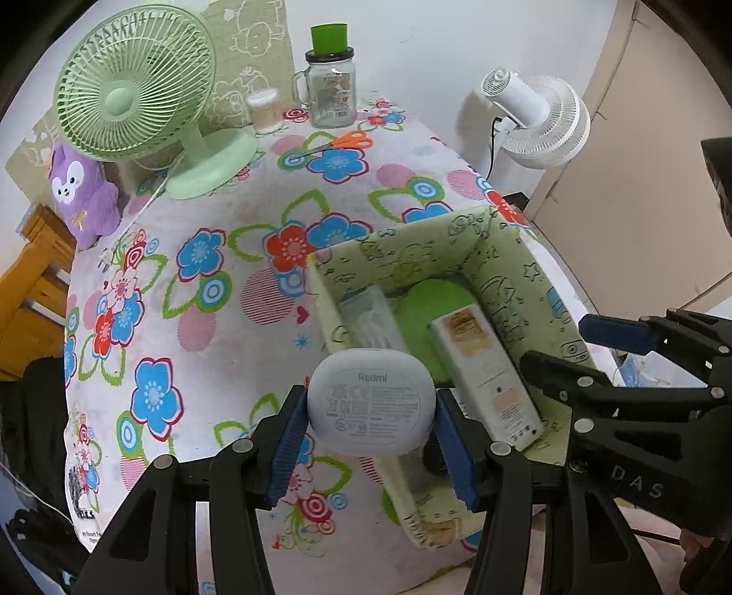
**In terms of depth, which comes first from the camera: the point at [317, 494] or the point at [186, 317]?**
The point at [317, 494]

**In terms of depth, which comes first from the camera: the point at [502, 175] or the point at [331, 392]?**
The point at [331, 392]

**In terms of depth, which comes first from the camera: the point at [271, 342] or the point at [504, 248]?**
The point at [504, 248]

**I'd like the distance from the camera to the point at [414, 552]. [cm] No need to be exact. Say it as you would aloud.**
Nineteen centimetres

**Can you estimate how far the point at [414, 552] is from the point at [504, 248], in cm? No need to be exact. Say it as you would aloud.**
Twenty-seven centimetres

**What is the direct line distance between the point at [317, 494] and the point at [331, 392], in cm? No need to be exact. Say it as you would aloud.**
Sixteen centimetres

